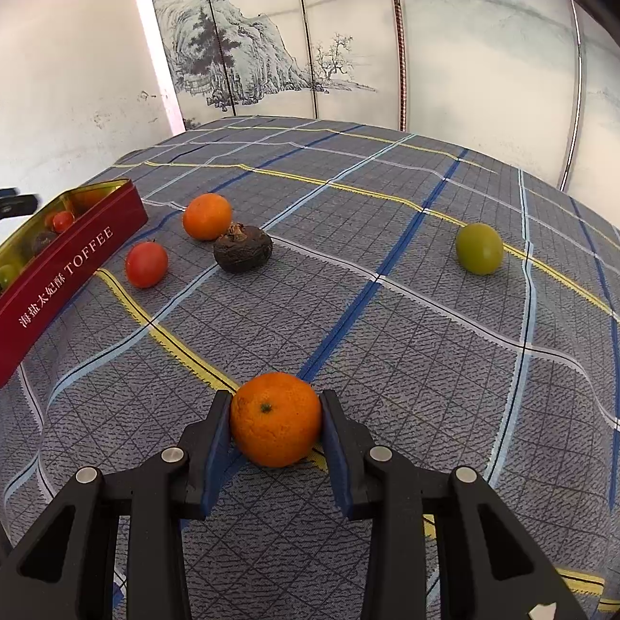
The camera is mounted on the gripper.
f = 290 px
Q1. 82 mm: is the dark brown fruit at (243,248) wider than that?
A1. no

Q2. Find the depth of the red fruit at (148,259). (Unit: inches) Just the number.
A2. 7.3

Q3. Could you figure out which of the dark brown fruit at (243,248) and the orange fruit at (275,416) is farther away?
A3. dark brown fruit

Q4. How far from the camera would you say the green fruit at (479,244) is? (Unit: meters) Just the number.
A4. 0.150

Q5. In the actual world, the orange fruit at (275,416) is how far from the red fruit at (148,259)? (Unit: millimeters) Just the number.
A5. 146

